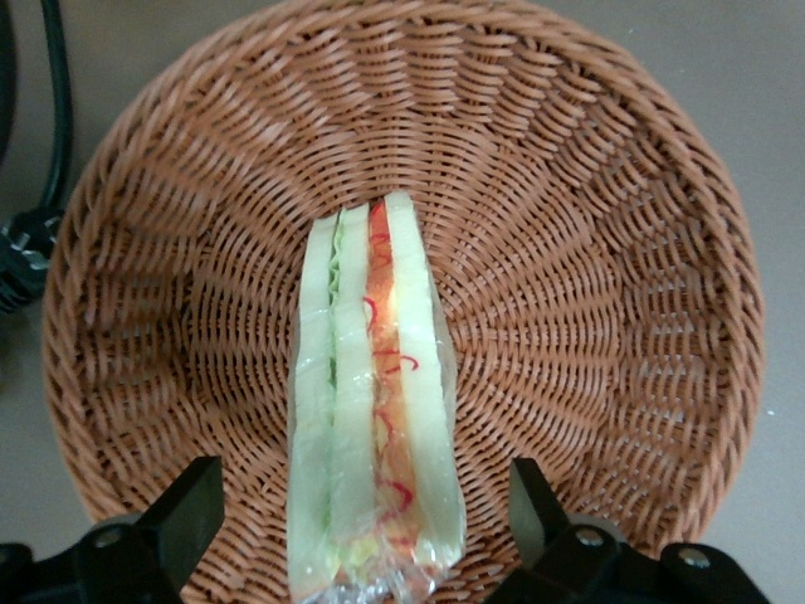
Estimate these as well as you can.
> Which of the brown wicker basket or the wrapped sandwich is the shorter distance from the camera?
The wrapped sandwich is the nearer one.
